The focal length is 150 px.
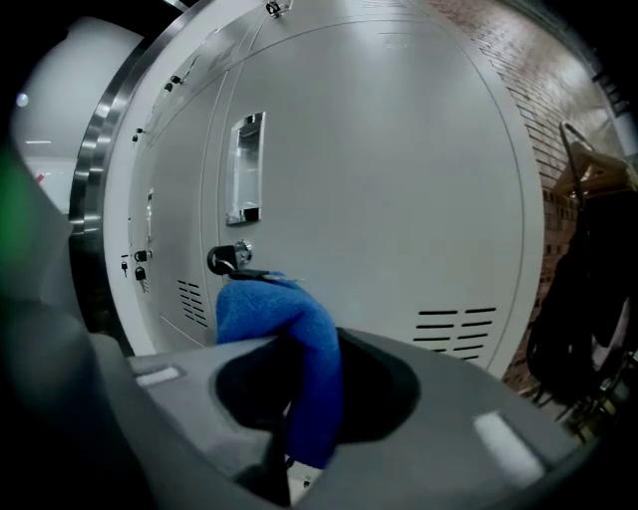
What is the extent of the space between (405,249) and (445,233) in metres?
0.029

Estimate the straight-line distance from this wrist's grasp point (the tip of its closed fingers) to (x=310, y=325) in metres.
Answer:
0.031

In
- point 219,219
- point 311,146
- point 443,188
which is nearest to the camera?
point 443,188

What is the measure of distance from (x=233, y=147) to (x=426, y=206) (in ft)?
0.569

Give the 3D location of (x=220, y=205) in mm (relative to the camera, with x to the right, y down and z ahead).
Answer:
(-98, -48, 129)

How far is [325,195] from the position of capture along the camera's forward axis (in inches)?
3.95

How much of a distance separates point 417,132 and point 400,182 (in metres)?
0.041

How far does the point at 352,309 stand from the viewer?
0.345 feet

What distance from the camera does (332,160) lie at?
0.313ft

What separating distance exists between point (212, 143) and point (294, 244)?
0.158m

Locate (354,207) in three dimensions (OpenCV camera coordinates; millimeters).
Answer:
(23, -31, 96)

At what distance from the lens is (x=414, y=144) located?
78 mm

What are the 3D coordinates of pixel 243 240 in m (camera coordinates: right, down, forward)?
(-0.067, -0.012, 0.124)

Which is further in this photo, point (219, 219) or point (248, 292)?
point (219, 219)

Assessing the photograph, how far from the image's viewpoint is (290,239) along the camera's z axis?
4.41 inches

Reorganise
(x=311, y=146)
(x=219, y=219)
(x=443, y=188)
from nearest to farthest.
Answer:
(x=443, y=188), (x=311, y=146), (x=219, y=219)

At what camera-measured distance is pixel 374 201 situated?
92 millimetres

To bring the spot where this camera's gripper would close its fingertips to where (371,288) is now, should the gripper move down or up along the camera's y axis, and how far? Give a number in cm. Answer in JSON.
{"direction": "up", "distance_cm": 2.9}

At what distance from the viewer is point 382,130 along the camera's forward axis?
8.3 centimetres

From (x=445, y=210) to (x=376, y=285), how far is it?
0.068 m

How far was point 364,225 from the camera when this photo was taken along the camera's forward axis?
9.6 centimetres

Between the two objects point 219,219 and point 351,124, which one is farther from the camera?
point 219,219

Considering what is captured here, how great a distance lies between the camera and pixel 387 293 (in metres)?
0.097

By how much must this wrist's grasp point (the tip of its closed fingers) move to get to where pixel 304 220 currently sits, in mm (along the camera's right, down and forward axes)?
(-4, -77, 0)

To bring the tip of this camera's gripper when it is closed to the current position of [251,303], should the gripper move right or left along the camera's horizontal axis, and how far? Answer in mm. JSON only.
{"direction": "left", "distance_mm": 32}

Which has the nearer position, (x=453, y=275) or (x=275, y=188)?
(x=453, y=275)

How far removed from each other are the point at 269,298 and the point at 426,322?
0.358 ft
